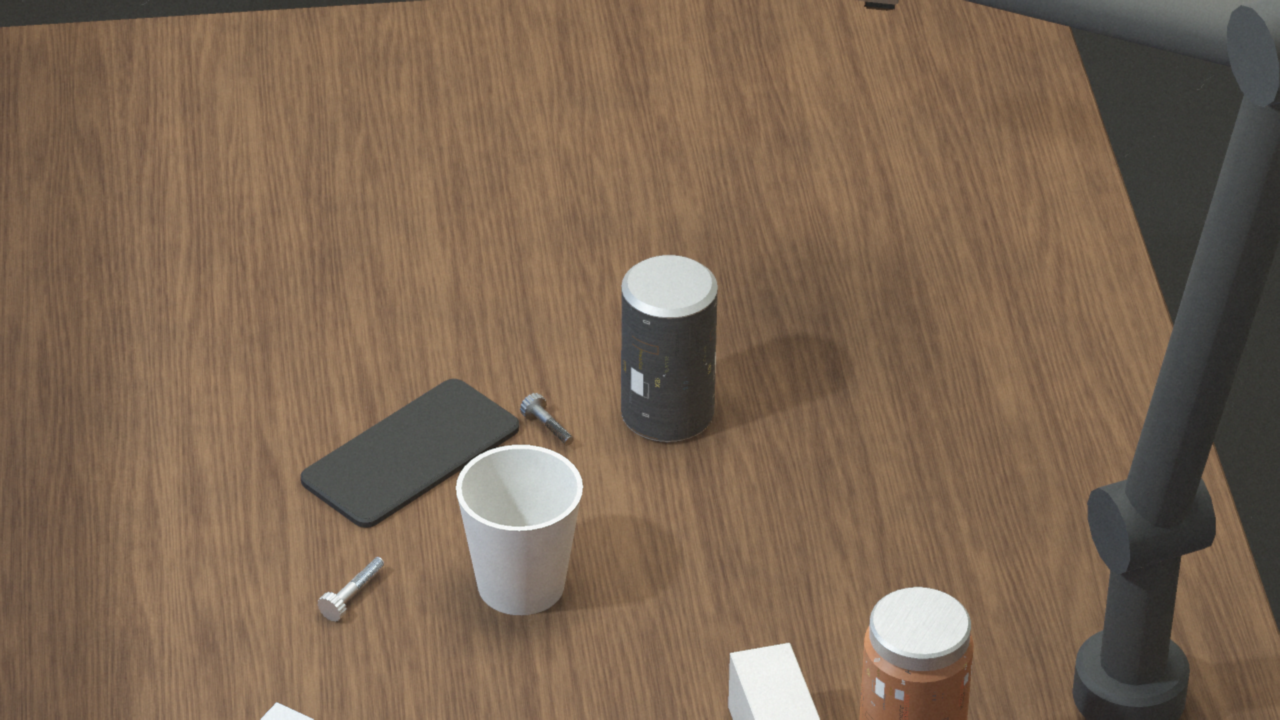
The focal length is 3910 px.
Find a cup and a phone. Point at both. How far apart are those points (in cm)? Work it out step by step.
Cup: at (520, 525), depth ≈ 264.1 cm
Phone: at (409, 452), depth ≈ 272.5 cm
Gap in the image plane ≈ 9.3 cm
Depth gap = 272.5 - 264.1 = 8.4 cm
Distance = √(gap in the image plane² + depth gap²) = √(9.3² + 8.4²) = 12.5 cm
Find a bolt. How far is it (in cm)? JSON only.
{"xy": [537, 410], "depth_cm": 275.2}
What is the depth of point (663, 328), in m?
2.674
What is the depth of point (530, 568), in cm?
257.8
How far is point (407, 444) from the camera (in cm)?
273.1
